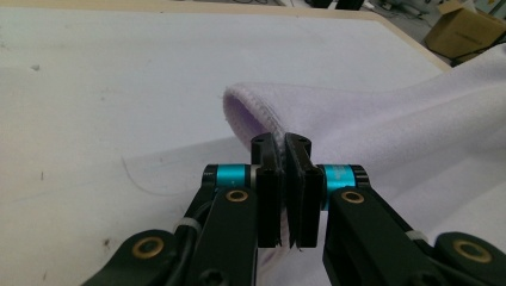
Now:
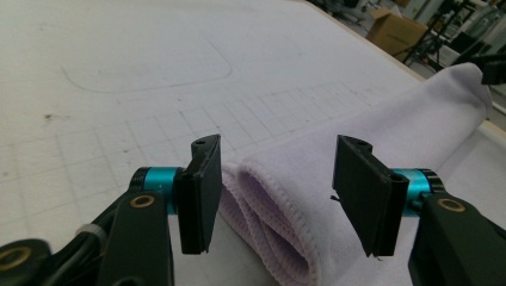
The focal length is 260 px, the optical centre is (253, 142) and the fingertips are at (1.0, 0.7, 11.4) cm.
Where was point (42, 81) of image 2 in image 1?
[101, 182]
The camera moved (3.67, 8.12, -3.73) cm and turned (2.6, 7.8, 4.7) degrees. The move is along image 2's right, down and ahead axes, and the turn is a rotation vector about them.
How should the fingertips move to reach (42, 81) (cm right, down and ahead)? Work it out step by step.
In image 1: (101, 182)
Lens distortion: small
Corrected for the turn = (101, 182) rotated by (-2.6, -7.8, -4.7) degrees = (52, 214)
Disparity in y = 214 − 81 = 133 px
Pixels from centre = 214 − 142 = 72 px
Depth = (focal length × move down − pixels from centre × move ahead) / disparity = (260 × 8.12 − 72 × (-3.73)) / 133 = (2111.2 − (-268.56)) / 133 = 2379.76 / 133 = 17.9 cm
Right of the camera ≈ -14.7 cm
Down from the camera ≈ -4.3 cm
Offset = (right, down, depth) − fingertips = (-14.7, -4.3, 17.9) − (1.0, 0.7, 11.4) = (-15.7, -5.0, 6.5) cm
Between the fingers? no
